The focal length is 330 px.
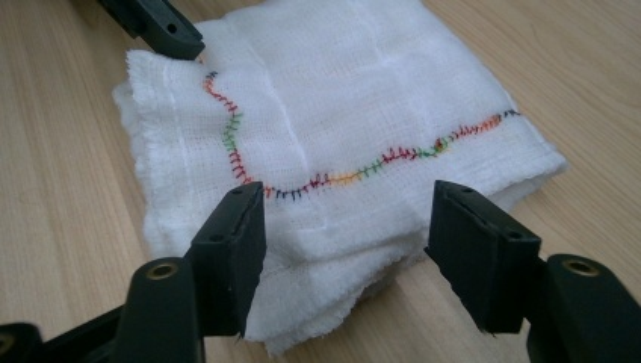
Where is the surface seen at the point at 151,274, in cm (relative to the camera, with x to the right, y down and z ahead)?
(-3.1, 1.7, 6.1)

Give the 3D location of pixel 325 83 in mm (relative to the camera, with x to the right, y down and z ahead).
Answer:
(2, -38, 128)

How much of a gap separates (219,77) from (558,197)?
15.3 centimetres

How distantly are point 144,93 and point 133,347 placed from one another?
0.09 metres

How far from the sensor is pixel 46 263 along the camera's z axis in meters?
0.12

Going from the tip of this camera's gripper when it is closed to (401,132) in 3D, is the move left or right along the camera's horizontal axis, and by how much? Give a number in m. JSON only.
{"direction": "right", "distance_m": 0.021}

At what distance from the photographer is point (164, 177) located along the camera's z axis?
109 mm

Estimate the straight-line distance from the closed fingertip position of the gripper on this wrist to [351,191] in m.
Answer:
0.005

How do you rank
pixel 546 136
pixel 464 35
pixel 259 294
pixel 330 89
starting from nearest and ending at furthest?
pixel 259 294, pixel 330 89, pixel 546 136, pixel 464 35

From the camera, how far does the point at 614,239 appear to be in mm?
136

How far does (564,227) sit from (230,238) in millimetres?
141

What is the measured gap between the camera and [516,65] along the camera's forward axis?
7.25 inches

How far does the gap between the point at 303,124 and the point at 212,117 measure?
3.3 centimetres

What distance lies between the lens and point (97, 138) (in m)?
0.14

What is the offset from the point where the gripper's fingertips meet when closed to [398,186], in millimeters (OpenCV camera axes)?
(19, -5, 4)

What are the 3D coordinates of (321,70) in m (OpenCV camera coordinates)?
(0.001, -0.044, 0.130)

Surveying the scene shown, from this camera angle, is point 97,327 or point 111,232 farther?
point 111,232

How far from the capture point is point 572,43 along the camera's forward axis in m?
0.20

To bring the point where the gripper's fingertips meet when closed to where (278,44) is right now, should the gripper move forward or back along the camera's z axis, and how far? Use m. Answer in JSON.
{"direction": "forward", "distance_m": 0.024}

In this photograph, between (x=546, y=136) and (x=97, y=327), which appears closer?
(x=97, y=327)

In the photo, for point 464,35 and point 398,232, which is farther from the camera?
point 464,35

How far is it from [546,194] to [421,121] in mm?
72

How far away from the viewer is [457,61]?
5.38 inches

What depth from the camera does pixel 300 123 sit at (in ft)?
0.41

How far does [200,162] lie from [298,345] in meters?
0.07

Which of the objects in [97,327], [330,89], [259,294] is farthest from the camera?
[330,89]

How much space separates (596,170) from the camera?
0.15 meters
